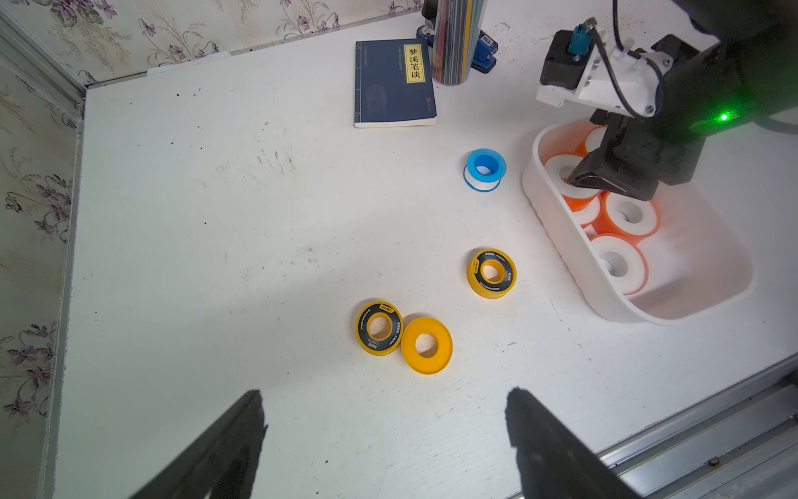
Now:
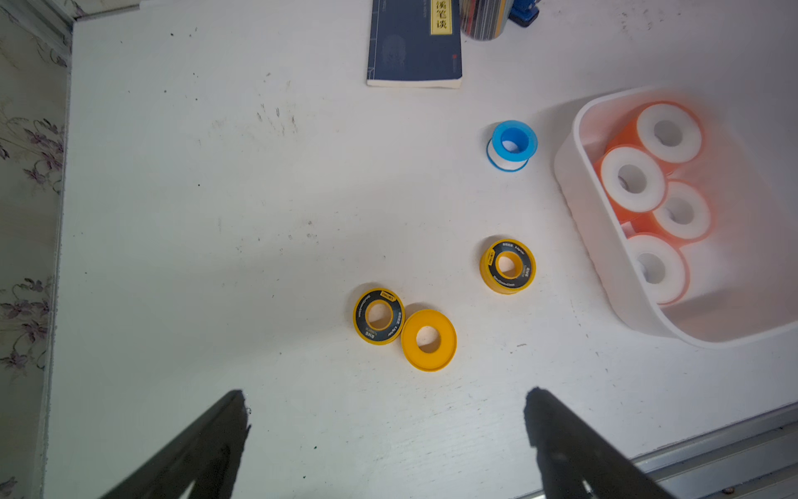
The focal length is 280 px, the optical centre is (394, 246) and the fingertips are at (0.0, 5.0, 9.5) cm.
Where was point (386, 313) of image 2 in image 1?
[386, 324]
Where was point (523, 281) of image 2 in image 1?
[506, 284]
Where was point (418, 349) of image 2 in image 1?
[418, 355]
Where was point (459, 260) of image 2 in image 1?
[448, 271]
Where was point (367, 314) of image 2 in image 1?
[368, 327]
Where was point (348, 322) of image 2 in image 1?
[351, 337]
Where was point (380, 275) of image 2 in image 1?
[378, 291]
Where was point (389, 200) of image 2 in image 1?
[381, 224]
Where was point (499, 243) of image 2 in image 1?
[482, 253]
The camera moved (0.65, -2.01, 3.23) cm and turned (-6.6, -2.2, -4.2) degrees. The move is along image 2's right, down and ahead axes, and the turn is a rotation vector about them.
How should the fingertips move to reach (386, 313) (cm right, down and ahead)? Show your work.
Match in image 1: (386, 324)
Lens distortion: small
Without the rotation = (386, 324) rotated by (6.6, 2.2, 4.2) degrees = (392, 290)
Shift in y = 290 − 313 = -23 px
Pixels from centre = 290 − 246 = 44 px
Depth = (focal length × move down − pixels from centre × move ahead) / shift = (280 × (-2.01) − 44 × 3.23) / (-23) = (-562.8 − 142.12) / (-23) = -704.92 / (-23) = 30.6 cm
Right of the camera ≈ -0.9 cm
Down from the camera ≈ 6.9 cm
Offset = (right, down, depth) − fingertips = (-0.9, 6.9, 30.6) − (0.0, 5.0, 9.5) = (-0.9, 1.9, 21.1) cm
Between the fingers? no
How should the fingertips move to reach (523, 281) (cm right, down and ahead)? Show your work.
Match in image 1: (506, 284)
Lens distortion: small
Without the rotation = (506, 284) rotated by (6.6, 2.2, 4.2) degrees = (515, 260)
Shift in y = 260 − 281 = -21 px
Pixels from centre = 260 − 246 = 14 px
Depth = (focal length × move down − pixels from centre × move ahead) / shift = (280 × (-2.01) − 14 × 3.23) / (-21) = (-562.8 − 45.22) / (-21) = -608.02 / (-21) = 29.0 cm
Right of the camera ≈ 13.3 cm
Down from the camera ≈ 3.4 cm
Offset = (right, down, depth) − fingertips = (13.3, 3.4, 29.0) − (0.0, 5.0, 9.5) = (13.3, -1.6, 19.5) cm
Between the fingers? no
